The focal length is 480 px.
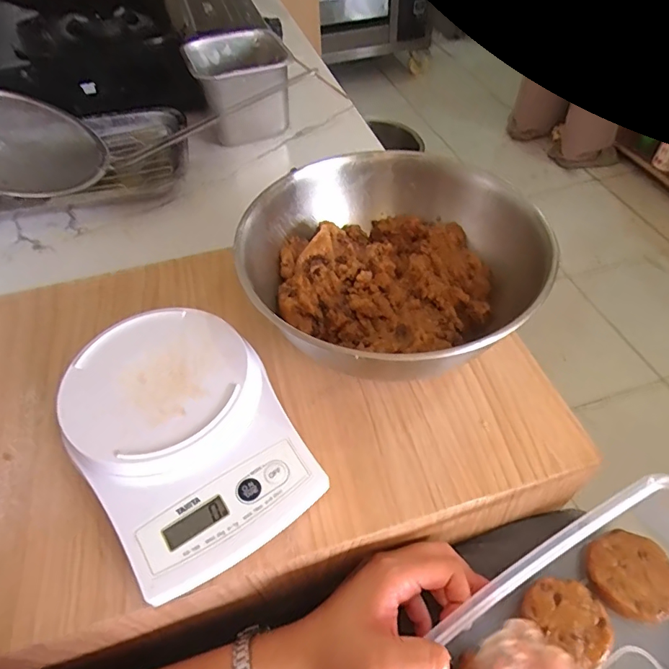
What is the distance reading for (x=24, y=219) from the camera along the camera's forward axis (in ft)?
1.64

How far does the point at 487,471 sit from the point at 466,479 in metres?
0.02

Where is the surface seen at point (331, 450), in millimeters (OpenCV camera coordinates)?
(-2, 81, 333)

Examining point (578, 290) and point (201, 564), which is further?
point (578, 290)

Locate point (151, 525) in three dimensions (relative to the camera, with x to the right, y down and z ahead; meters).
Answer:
(-0.108, 0.113, 0.282)

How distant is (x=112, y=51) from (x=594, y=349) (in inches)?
48.36

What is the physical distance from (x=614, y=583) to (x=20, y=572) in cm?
37.5

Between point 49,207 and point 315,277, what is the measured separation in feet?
1.07

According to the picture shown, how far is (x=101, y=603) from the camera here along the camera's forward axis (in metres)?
0.28

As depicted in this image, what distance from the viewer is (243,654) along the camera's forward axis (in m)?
0.28

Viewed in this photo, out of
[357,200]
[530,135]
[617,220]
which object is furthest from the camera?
[530,135]

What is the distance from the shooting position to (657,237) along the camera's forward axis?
145.4 centimetres

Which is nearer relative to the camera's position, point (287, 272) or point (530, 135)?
point (287, 272)

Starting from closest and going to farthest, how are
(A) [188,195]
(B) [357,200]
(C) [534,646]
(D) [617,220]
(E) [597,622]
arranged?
(C) [534,646] → (E) [597,622] → (B) [357,200] → (A) [188,195] → (D) [617,220]

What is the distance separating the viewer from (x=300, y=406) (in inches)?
13.90

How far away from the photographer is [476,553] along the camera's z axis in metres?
0.36

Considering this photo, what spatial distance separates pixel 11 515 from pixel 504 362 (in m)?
0.36

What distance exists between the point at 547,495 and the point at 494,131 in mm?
1768

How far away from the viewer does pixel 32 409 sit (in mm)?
362

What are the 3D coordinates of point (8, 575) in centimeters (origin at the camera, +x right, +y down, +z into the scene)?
(-19.5, 14.4, 28.6)

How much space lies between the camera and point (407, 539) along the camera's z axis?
321 mm

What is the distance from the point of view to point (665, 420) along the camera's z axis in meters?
1.09

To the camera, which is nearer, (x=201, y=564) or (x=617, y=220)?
(x=201, y=564)
